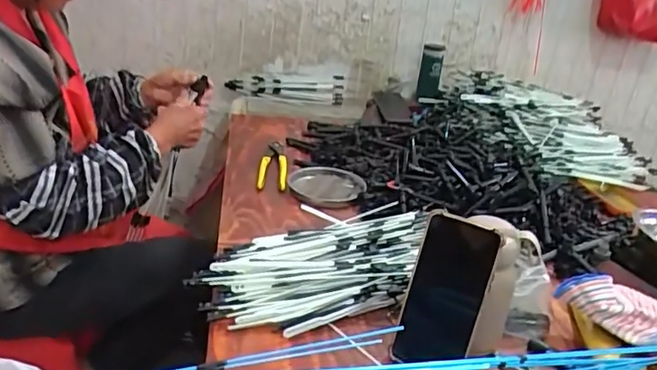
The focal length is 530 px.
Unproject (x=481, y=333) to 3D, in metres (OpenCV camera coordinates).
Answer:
(0.167, 0.162, 0.581)

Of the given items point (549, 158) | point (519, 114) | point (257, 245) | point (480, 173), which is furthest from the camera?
point (519, 114)

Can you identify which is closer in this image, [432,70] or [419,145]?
[419,145]

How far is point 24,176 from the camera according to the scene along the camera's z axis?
71.7cm

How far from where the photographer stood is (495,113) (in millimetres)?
1294

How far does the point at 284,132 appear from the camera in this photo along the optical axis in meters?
1.194

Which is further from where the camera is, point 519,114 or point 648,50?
point 648,50

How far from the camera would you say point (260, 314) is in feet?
1.903

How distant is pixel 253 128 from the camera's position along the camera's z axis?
1.096 meters

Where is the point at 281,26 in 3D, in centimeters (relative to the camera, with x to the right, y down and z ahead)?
(-11.6, -38.9, 130.9)

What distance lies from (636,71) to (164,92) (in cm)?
143.4

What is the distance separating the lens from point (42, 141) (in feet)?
2.431

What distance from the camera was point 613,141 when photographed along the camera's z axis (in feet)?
4.010

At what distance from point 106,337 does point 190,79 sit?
500mm

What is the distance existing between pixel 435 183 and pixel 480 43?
0.895m

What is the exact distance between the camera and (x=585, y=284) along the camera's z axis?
588mm

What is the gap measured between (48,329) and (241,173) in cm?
46.6

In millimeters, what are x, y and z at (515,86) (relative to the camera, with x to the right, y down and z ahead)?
(480, -252, 1366)

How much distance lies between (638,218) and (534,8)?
903 mm

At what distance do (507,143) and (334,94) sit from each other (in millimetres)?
507

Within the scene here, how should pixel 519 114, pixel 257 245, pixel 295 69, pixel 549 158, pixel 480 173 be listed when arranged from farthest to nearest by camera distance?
pixel 295 69, pixel 519 114, pixel 549 158, pixel 480 173, pixel 257 245

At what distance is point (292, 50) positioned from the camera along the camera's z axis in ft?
4.665
